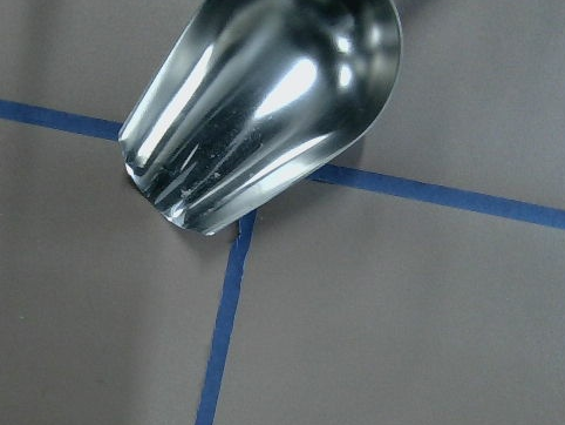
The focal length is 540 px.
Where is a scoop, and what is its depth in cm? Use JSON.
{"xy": [278, 76], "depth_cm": 27.2}
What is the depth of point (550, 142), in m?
0.30
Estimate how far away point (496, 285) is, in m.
0.30
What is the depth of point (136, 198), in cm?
30.2
